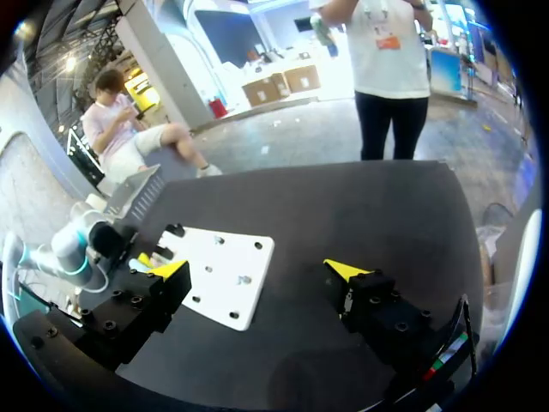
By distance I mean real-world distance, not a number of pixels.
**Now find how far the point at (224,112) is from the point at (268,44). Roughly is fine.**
1.62 metres

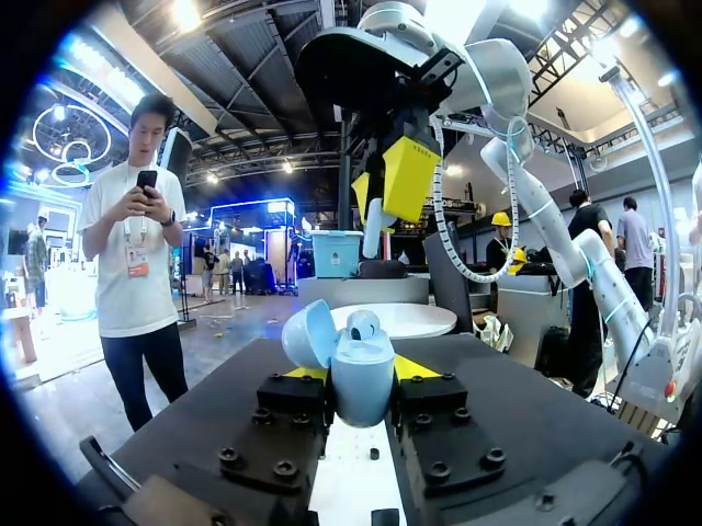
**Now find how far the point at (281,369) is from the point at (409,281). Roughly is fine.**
1.15 metres

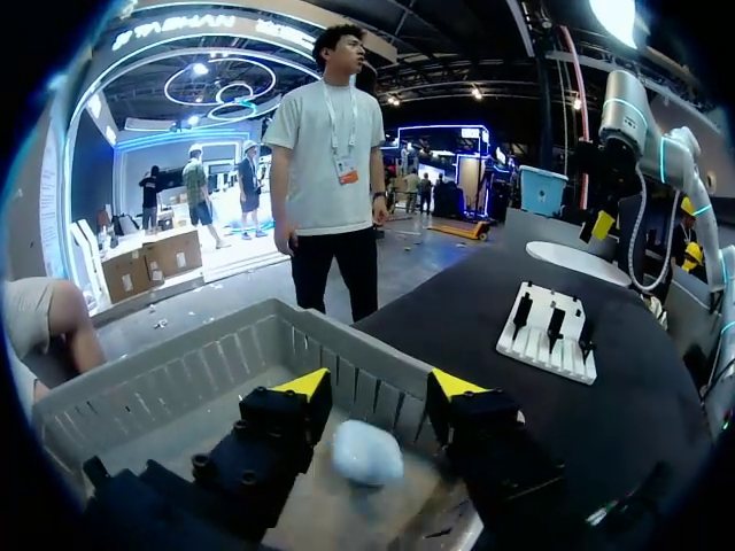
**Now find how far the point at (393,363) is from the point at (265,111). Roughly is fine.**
5.79 metres

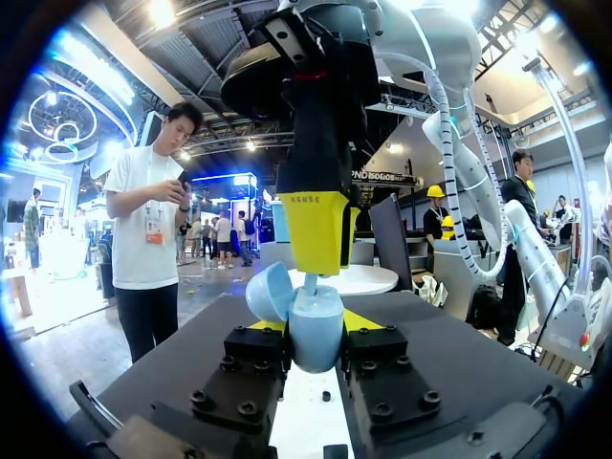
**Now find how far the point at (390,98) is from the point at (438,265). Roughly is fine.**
3.03 metres

